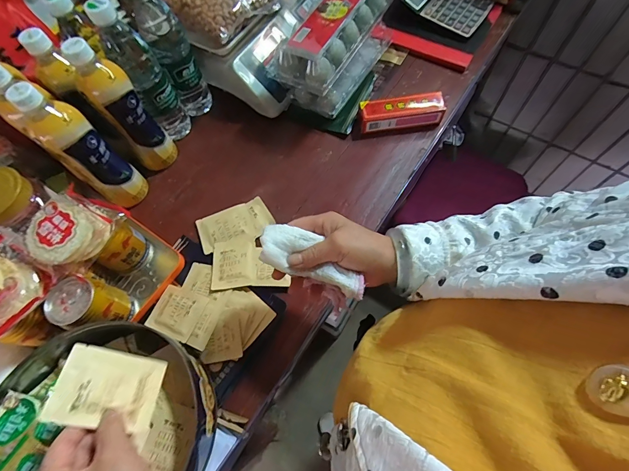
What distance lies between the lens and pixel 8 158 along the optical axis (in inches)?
19.06

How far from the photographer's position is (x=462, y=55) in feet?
1.662

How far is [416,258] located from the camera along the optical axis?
315 millimetres

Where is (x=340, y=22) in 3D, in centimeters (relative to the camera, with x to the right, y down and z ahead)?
(3.7, -29.7, 46.0)

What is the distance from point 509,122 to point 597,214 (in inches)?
29.62

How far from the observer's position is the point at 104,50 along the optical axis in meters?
0.431

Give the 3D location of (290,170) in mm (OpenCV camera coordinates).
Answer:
(-38, -104, 526)

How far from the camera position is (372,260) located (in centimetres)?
31.6

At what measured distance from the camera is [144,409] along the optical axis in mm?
295

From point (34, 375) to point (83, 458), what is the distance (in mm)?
197

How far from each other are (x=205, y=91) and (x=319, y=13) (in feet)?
0.781

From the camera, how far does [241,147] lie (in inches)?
21.78

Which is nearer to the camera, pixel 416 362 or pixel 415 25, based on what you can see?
pixel 416 362

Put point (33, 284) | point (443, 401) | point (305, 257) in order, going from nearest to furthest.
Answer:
point (443, 401)
point (305, 257)
point (33, 284)

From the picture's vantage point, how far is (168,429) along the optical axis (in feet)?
1.214

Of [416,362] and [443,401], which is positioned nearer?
[443,401]

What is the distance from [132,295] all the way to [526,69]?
2.817 ft

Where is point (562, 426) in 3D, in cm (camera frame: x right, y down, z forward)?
(11.3, 8.7, 15.1)

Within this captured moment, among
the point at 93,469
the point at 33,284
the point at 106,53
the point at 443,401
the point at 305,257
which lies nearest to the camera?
the point at 443,401

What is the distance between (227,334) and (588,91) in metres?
0.834

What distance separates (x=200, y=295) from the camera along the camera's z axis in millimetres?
438

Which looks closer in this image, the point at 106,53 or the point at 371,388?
the point at 371,388

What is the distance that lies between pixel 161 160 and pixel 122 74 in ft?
0.439
